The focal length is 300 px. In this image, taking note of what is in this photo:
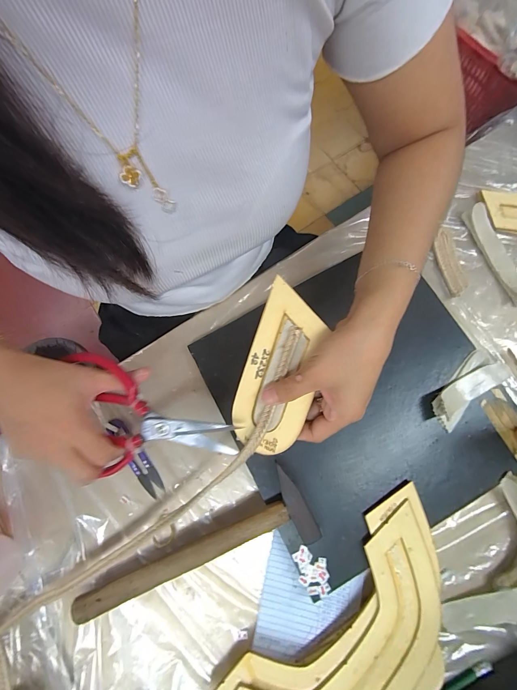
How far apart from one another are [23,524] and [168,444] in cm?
15.7

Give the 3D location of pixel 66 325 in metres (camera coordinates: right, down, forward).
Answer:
(-0.698, -0.070, 1.098)

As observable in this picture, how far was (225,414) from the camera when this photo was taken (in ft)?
1.112

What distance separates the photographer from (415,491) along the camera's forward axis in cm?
31.6

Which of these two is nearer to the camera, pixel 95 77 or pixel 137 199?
pixel 95 77

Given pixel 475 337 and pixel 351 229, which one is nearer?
pixel 475 337

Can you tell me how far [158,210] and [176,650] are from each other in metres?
0.411

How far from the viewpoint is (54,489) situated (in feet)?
1.095

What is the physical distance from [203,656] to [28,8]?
488 mm

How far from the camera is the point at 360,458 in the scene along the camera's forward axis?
0.334 m

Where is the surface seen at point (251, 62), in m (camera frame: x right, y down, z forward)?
(-0.004, -0.164, 0.175)

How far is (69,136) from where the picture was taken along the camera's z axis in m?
0.163

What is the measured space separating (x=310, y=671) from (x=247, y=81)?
0.483 m

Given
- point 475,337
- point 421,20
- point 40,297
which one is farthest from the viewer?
point 40,297

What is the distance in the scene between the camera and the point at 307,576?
0.305 m

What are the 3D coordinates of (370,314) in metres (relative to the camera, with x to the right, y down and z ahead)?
(0.085, -0.023, 0.228)

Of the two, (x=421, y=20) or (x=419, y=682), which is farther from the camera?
(x=419, y=682)

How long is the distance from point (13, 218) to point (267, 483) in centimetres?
30.3

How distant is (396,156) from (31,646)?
599 millimetres

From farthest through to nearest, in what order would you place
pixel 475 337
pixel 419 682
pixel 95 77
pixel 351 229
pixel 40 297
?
pixel 40 297, pixel 351 229, pixel 475 337, pixel 419 682, pixel 95 77

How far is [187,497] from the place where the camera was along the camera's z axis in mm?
339

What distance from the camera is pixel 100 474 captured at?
0.280 m

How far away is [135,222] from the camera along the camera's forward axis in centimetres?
20.6
